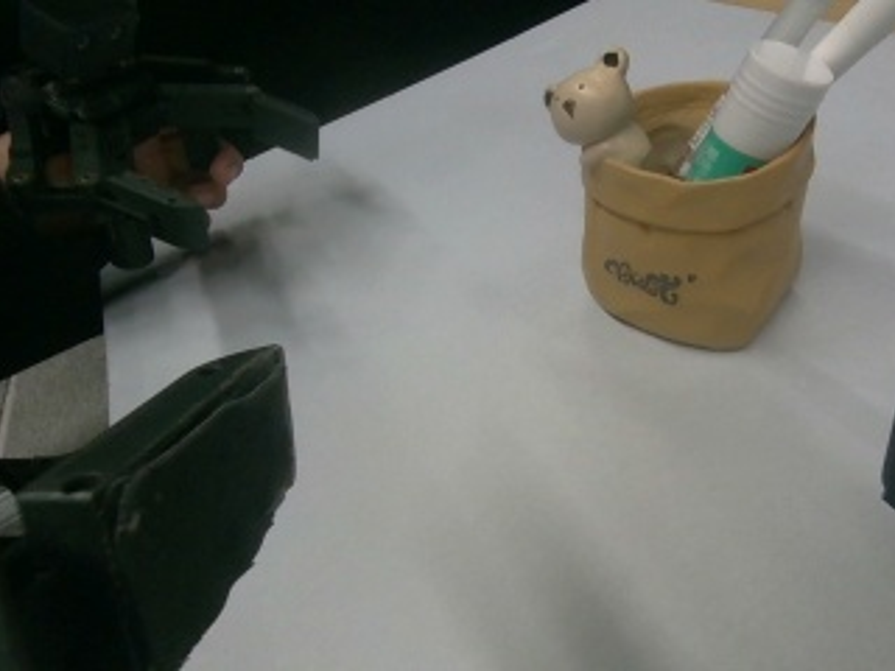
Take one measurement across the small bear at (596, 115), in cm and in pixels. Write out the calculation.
Actual size ≈ 2.6 cm
Edge pixels: (556, 128), (634, 104)
Size in the image = √((634 − 556)² + (128 − 104)²) = 82 px
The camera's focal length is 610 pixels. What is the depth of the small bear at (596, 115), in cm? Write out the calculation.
Distance = focal length × actual size ÷ size in the image = 610 × 2.6 ÷ 82 = 19.3 cm
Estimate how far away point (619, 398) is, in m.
0.230
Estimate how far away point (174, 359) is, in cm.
31.7
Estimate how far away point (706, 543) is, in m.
0.183
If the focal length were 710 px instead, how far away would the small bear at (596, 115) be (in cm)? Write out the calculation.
Distance = focal length × actual size ÷ size in the image = 710 × 2.6 ÷ 82 = 22.5 cm
